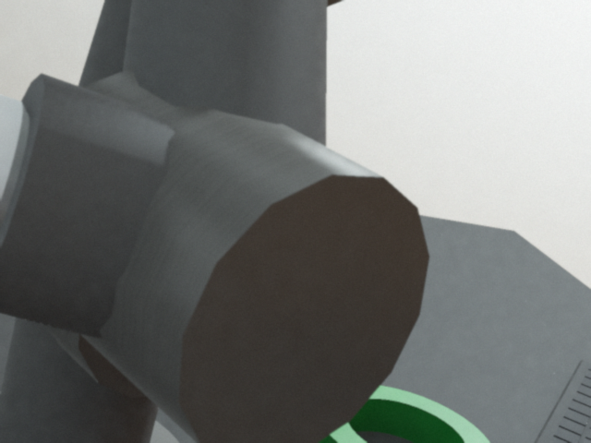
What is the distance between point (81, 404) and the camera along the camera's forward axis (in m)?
0.457

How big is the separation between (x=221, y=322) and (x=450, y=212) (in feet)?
10.212

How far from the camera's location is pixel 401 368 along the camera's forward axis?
790 millimetres

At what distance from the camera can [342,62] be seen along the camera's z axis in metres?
3.380

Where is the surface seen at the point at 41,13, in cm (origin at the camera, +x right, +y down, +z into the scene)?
(-89.6, -73.3, 371.8)

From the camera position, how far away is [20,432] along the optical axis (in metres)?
0.468

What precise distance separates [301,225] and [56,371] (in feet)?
0.670

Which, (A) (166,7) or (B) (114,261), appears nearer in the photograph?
(B) (114,261)

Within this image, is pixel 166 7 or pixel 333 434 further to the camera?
pixel 333 434

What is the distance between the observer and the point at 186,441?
608 mm

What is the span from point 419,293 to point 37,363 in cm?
19.7

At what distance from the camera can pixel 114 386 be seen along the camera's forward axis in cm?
43.6

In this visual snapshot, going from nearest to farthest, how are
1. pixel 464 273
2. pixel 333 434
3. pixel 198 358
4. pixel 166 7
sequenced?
pixel 198 358 < pixel 166 7 < pixel 333 434 < pixel 464 273

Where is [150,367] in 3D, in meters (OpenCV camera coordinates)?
(-0.041, 0.041, 0.296)

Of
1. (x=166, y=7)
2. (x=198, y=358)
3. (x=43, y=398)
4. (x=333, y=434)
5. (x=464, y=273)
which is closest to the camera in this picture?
(x=198, y=358)

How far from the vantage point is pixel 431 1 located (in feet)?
10.652

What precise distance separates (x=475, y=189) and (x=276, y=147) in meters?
3.062

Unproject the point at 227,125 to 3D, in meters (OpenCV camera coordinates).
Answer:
(-0.020, -0.029, 0.319)

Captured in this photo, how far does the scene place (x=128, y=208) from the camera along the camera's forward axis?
297 mm

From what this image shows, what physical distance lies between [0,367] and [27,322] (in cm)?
18.9

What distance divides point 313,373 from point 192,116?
8.7 cm

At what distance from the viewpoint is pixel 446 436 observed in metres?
0.666
